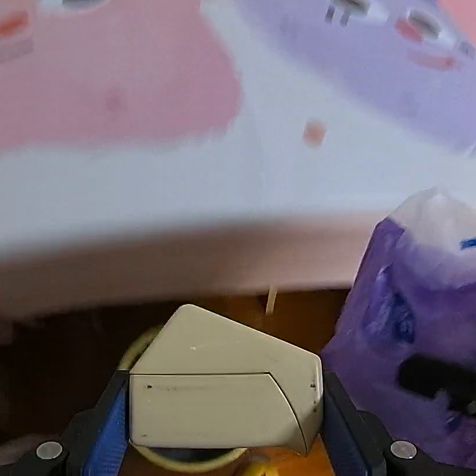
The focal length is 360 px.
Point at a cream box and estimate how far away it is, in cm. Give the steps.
Pixel: (227, 394)
Edge pixels: (129, 382), (322, 376)
Span in the image = sqrt((322 - 129)**2 + (382 - 376)**2) = 193 px
Actual span ~ 5.9 cm
Distance from the camera = focal length * actual span / span in the image = 360 * 5.9 / 193 = 11.0 cm
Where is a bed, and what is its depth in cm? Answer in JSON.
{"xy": [93, 219], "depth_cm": 16.0}
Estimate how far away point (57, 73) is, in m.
0.186
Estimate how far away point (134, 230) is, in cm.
16.6
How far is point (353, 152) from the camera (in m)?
0.190
